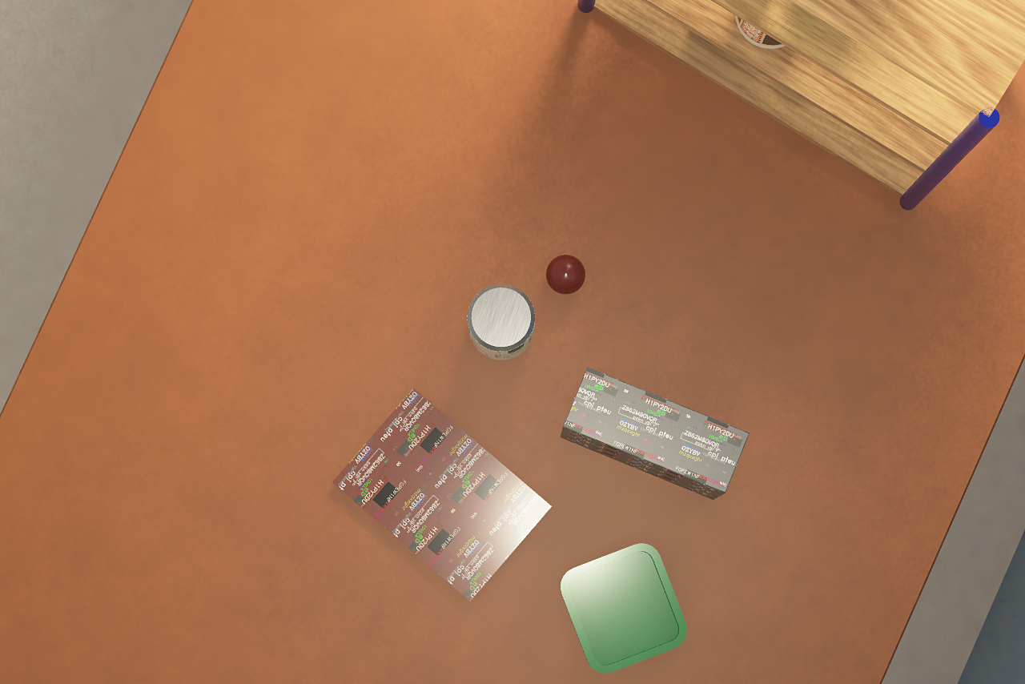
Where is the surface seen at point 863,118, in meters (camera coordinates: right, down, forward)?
(0.335, -0.213, 3.151)

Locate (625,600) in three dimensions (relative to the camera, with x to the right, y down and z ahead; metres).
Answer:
(0.114, 0.259, 3.314)

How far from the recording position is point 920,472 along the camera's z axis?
3327 mm

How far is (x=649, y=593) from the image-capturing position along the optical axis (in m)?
3.315

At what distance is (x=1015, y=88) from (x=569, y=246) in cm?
48.1

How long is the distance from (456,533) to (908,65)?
78.5 centimetres

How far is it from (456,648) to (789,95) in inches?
25.59

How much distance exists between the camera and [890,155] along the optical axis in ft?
10.944

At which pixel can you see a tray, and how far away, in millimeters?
(623,608), 3314 millimeters

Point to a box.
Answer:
(653, 434)

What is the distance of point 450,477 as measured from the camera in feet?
10.882

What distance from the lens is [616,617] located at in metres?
3.313

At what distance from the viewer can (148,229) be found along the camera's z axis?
10.984 feet

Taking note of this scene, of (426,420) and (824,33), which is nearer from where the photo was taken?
(824,33)

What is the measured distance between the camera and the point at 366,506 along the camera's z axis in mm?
3315

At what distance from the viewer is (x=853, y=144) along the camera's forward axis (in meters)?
3.337

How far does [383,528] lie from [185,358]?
0.263 meters

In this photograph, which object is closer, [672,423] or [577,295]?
[672,423]
